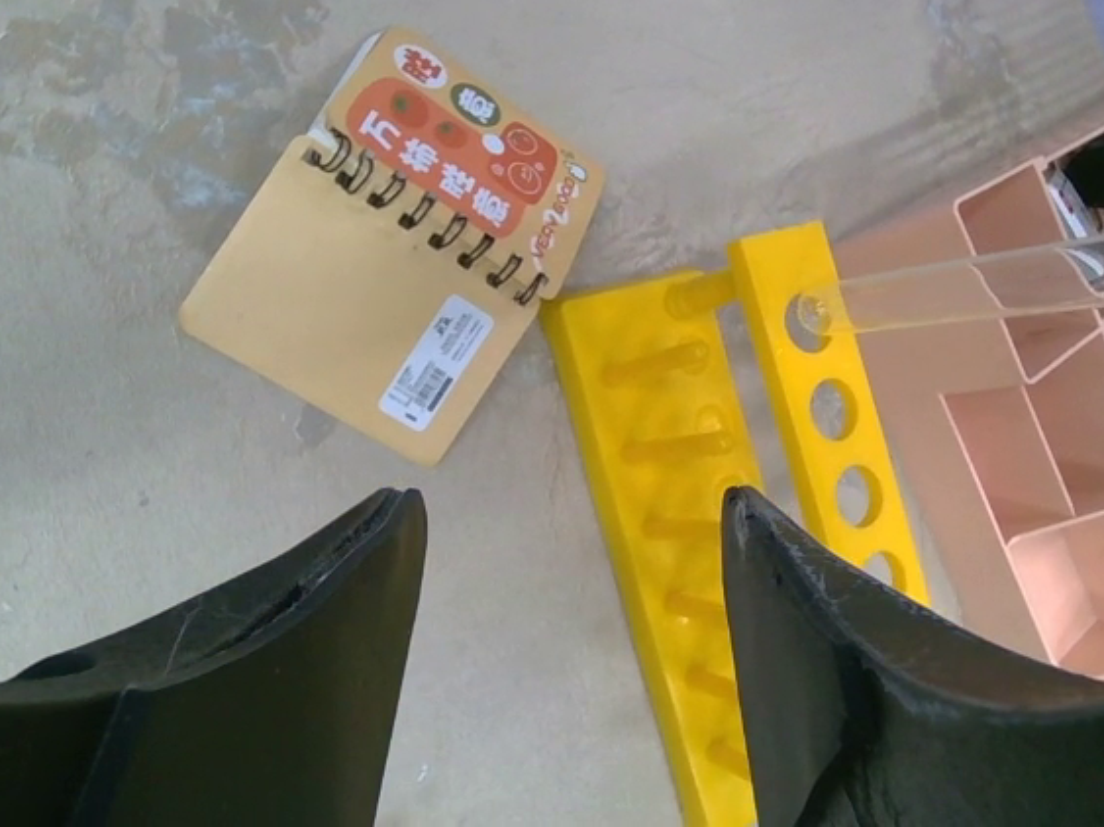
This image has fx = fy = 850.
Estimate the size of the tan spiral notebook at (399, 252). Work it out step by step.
Physical size: about 14.1 cm
Edge pixels: (301, 396), (503, 102)
Size in the image = sqrt((503 - 301)^2 + (396 - 102)^2) = 357 px
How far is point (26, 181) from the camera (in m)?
0.271
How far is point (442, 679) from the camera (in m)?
0.310
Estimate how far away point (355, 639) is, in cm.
10.6
